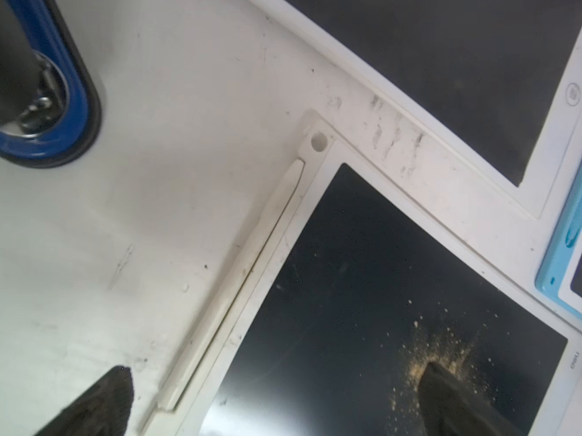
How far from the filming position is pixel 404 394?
169 mm

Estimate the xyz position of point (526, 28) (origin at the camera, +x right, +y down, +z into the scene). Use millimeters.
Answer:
(139, -106, 179)

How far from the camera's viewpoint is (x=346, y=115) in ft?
0.477

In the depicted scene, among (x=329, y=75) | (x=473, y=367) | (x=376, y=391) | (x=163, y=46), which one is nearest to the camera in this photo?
(x=163, y=46)

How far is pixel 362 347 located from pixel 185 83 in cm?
14.7

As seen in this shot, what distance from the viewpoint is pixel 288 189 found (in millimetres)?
138

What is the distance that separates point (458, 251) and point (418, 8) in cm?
12.5

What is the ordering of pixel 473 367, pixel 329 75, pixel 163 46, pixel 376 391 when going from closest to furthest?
pixel 163 46 < pixel 329 75 < pixel 376 391 < pixel 473 367

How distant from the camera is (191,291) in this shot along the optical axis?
12.7 cm

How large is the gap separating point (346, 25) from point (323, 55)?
0.019m

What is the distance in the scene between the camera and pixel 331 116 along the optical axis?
0.143 meters

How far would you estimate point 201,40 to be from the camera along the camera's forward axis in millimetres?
121

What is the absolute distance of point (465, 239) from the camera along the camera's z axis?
176 mm

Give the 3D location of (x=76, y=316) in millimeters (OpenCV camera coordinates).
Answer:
(-86, 37, 114)

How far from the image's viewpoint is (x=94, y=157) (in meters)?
0.111

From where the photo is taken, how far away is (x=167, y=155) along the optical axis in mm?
120

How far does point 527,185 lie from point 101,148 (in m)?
0.234

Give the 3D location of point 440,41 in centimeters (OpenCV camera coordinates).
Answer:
(8.0, -8.9, 15.9)

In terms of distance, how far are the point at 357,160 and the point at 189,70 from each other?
8.7 cm

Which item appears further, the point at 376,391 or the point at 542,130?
the point at 542,130

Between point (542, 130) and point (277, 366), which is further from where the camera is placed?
point (542, 130)

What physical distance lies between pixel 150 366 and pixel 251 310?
4.8 centimetres

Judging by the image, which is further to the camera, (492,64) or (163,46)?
(492,64)
